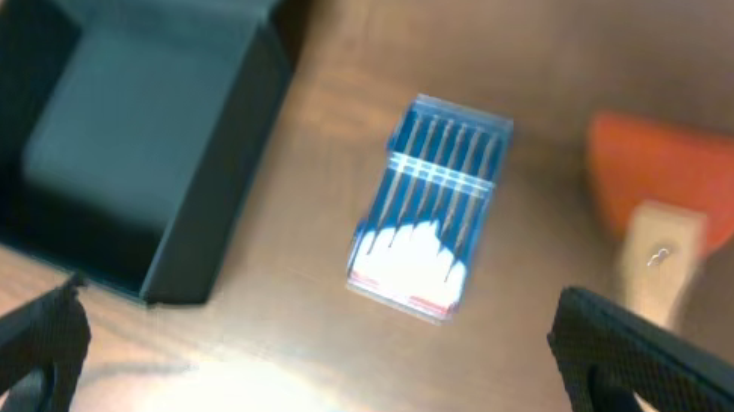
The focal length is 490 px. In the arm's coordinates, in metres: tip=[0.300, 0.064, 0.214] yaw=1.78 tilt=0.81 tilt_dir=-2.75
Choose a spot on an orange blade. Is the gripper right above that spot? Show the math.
Orange blade: at (693, 171)
Going straight down, the gripper lands at: (383, 334)
Offset right in the image: about 0.191 m
Offset up in the image: about 0.092 m
Image right, in the arm's axes = (cos(yaw), sin(yaw)) = (cos(1.78), sin(1.78)) = (-0.208, 0.978)
Image up, in the arm's axes = (-sin(yaw), cos(yaw)) = (-0.978, -0.208)
Move = offset right * image right + offset up * image up = 0.191 * (-0.208, 0.978) + 0.092 * (-0.978, -0.208) = (-0.130, 0.168) m
New position = tip + move = (0.300, 0.064) + (-0.130, 0.168) = (0.170, 0.232) m
Distance to move = sqrt((-0.130)^2 + 0.168^2) = 0.212 m
Lined up (within 0.02 m)? 0.212 >= 0.02, so no
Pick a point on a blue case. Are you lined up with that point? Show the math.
Blue case: at (416, 236)
Going straight down, the gripper lands at: (383, 334)
Offset right in the image: about 0.024 m
Offset up in the image: about 0.060 m
Image right, in the arm's axes = (cos(yaw), sin(yaw)) = (cos(1.78), sin(1.78)) = (-0.208, 0.978)
Image up, in the arm's axes = (-sin(yaw), cos(yaw)) = (-0.978, -0.208)
Move = offset right * image right + offset up * image up = 0.024 * (-0.208, 0.978) + 0.060 * (-0.978, -0.208) = (-0.064, 0.011) m
New position = tip + move = (0.300, 0.064) + (-0.064, 0.011) = (0.236, 0.075) m
Distance to move = sqrt((-0.064)^2 + 0.011^2) = 0.065 m
Lined up (within 0.02 m)? 0.065 >= 0.02, so no
